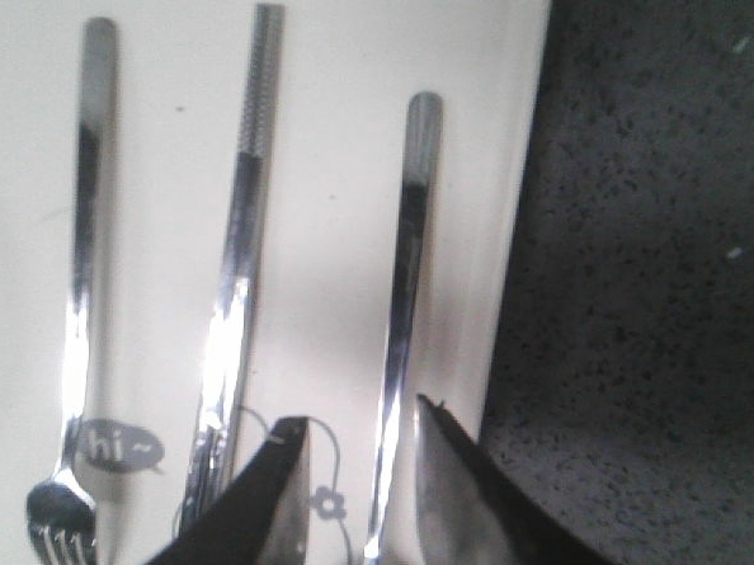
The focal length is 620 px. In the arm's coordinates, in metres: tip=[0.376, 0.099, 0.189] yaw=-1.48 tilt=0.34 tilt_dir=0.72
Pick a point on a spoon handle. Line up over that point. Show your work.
Spoon handle: at (424, 117)
Going straight down, the gripper lands at: (417, 376)
Error right in the image ~ 0.004 m
Error up in the image ~ 0.075 m
Image right, in the arm's axes = (cos(yaw), sin(yaw)) = (cos(-1.48), sin(-1.48)) = (0.091, -0.996)
Image up, in the arm's axes = (-sin(yaw), cos(yaw)) = (0.996, 0.091)
Move = error right * image right + error up * image up = 0.004 * (0.091, -0.996) + 0.075 * (0.996, 0.091) = (0.075, 0.003) m
Goal = tip + move = (0.376, 0.099) + (0.075, 0.003) = (0.451, 0.102) m
Length of the move = sqrt(0.075**2 + 0.003**2) = 0.075 m
Already lined up (within 0.02 m)? 0.075 >= 0.02, so no
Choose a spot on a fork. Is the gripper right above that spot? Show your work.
Fork: at (60, 508)
Going straight down, the gripper lands at: (417, 376)
Error right in the image ~ -0.114 m
Error up in the image ~ -0.042 m
Image right, in the arm's axes = (cos(yaw), sin(yaw)) = (cos(-1.48), sin(-1.48)) = (0.091, -0.996)
Image up, in the arm's axes = (-sin(yaw), cos(yaw)) = (0.996, 0.091)
Move = error right * image right + error up * image up = -0.114 * (0.091, -0.996) + (-0.042) * (0.996, 0.091) = (-0.052, 0.110) m
Goal = tip + move = (0.376, 0.099) + (-0.052, 0.110) = (0.324, 0.209) m
Length of the move = sqrt((-0.052)**2 + 0.110**2) = 0.122 m
Lined up (within 0.02 m)? 0.122 >= 0.02, so no
